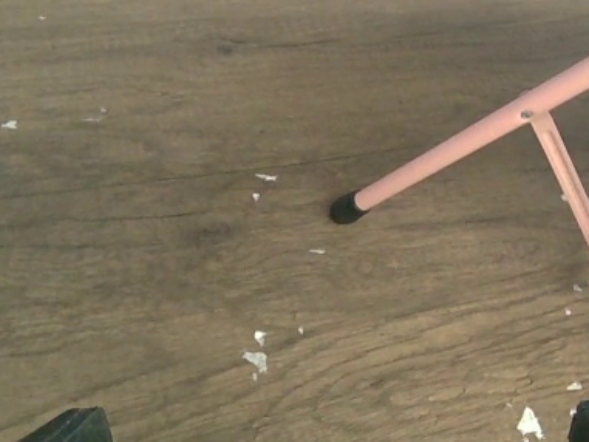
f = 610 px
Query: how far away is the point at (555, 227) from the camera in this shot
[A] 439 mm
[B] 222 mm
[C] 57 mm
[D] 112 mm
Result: A
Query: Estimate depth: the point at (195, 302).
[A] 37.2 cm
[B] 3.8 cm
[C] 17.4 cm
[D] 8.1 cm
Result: A
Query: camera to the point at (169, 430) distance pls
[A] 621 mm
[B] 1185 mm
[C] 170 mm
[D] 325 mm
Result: D
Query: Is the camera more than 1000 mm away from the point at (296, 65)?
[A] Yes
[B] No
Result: B
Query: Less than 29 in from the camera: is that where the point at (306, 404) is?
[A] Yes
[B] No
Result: A
